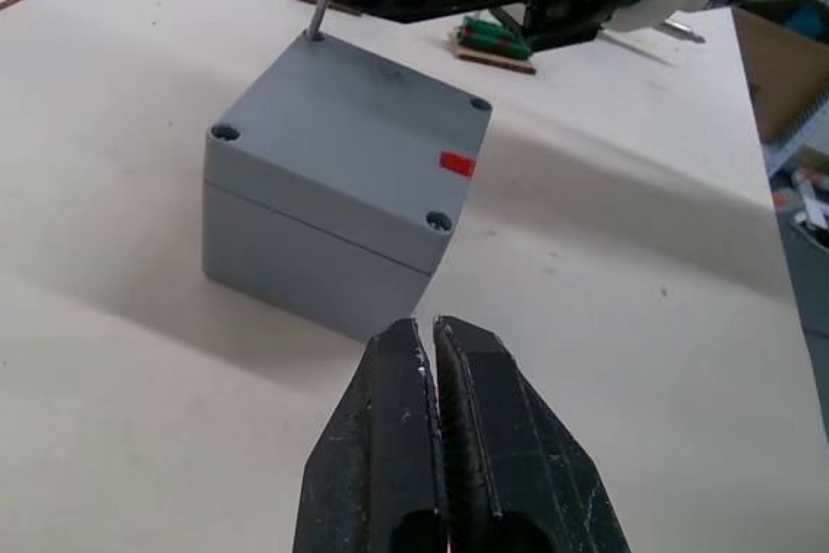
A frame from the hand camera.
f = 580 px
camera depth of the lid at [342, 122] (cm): 17.0
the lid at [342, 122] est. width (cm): 6.9
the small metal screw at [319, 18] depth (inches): 7.6
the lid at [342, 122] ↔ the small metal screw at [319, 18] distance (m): 0.048
